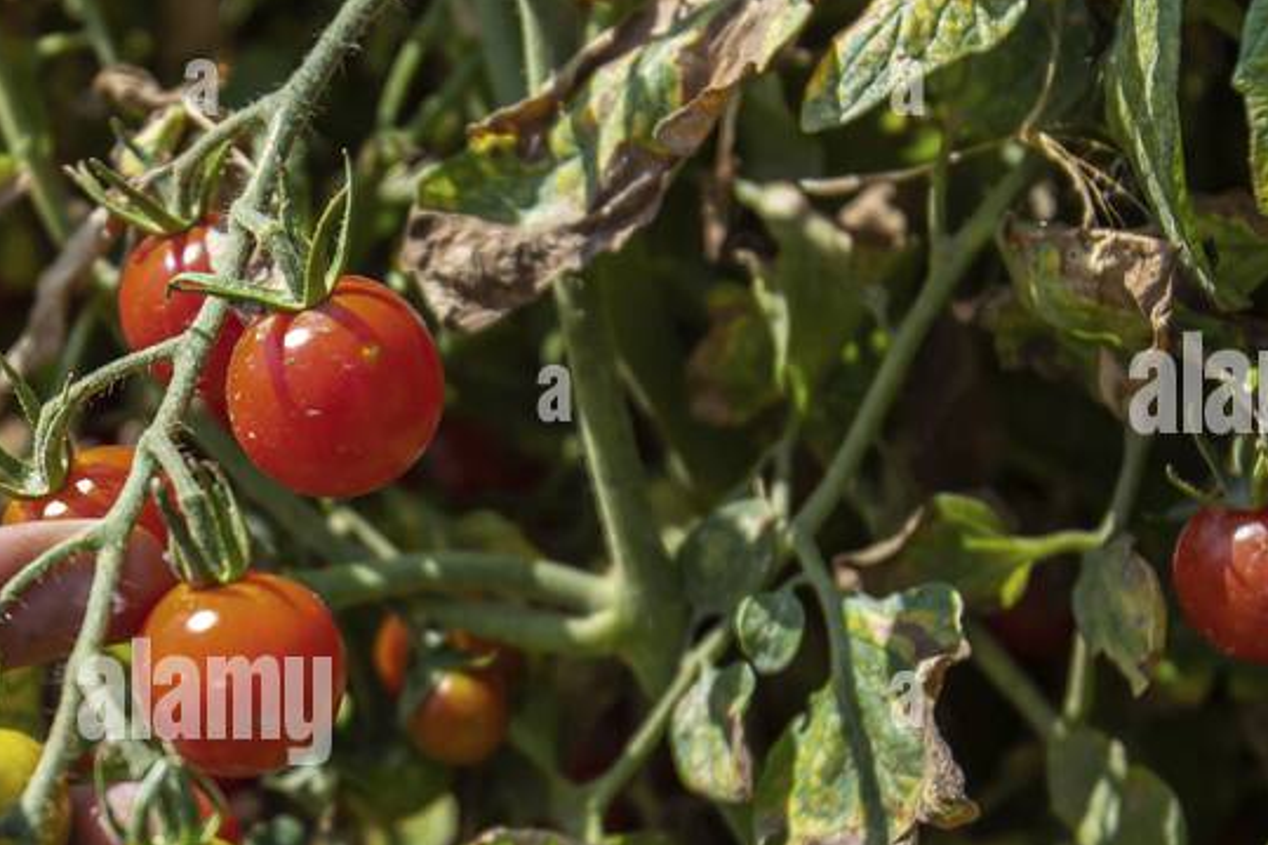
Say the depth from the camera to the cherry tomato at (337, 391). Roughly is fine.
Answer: Approx. 0.50 meters
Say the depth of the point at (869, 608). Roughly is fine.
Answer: Approx. 0.55 meters
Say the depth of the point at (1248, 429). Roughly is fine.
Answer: Approx. 0.53 meters
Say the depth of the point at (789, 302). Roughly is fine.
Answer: Approx. 0.58 meters
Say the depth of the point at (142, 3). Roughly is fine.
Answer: Approx. 0.67 meters
